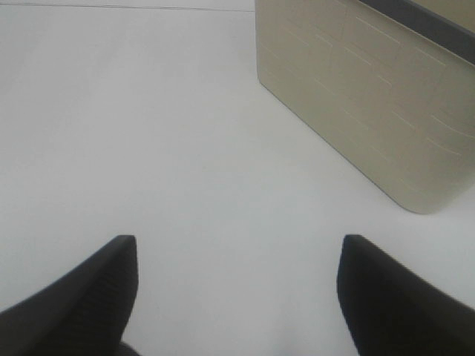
Input: Estimate the distance from the camera to the beige basket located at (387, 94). Answer in a sentence.
Output: The range from the camera to the beige basket is 345 mm.
Input: Relative to the hand, does the beige basket fall on the left or right? Answer in a sentence.
Output: With the gripper as reference, the beige basket sits to the right.
Input: In the hand cam, gripper up or down to aim squarely at the beige basket? Answer in a sentence.
Output: Going by the hand-eye camera, the hand must shift toward the beige basket up.
